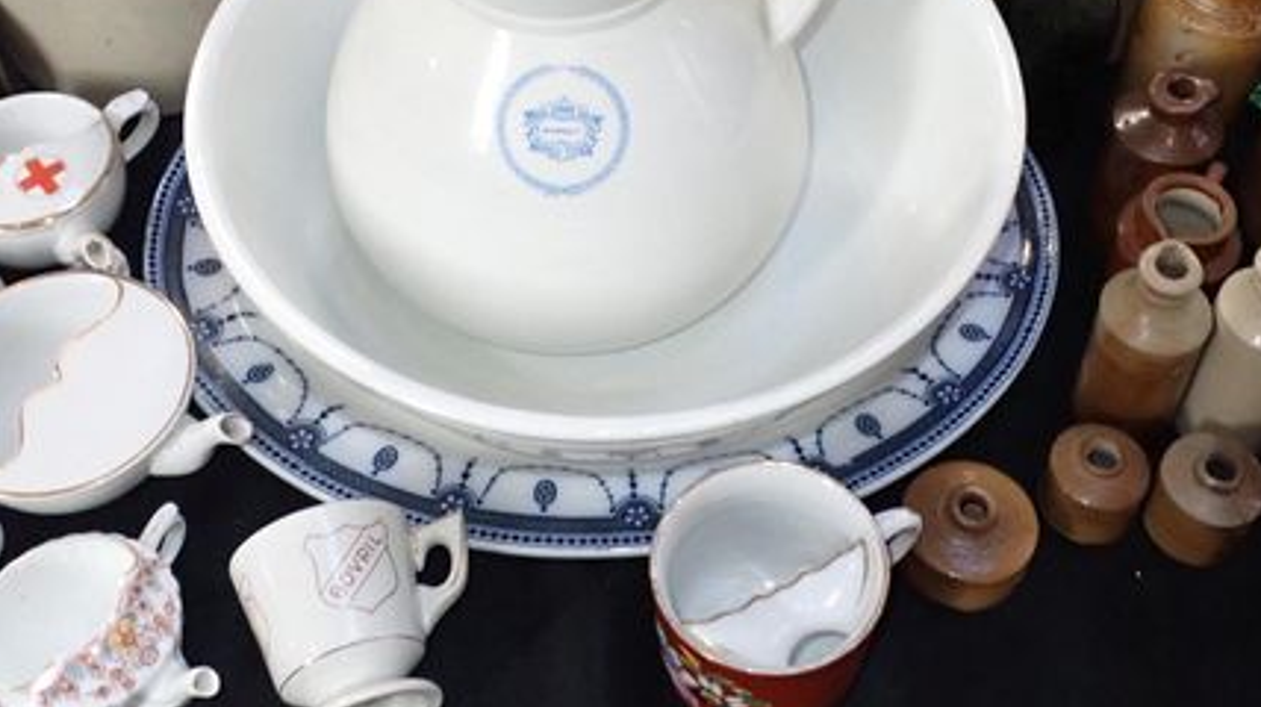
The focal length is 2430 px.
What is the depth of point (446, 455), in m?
1.148
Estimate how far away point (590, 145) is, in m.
1.090
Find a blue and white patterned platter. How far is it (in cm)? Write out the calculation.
Pixel: (587, 499)
Endpoints: (216, 410), (1003, 393)
Span in pixels = √((1003 − 216)² + (410 − 393)²) = 787 px
Actual span ≈ 37.5 cm
Distance = focal length × actual span / span in pixels = 2430 × 37.5 / 787 = 115.8 cm
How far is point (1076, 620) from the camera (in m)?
1.140
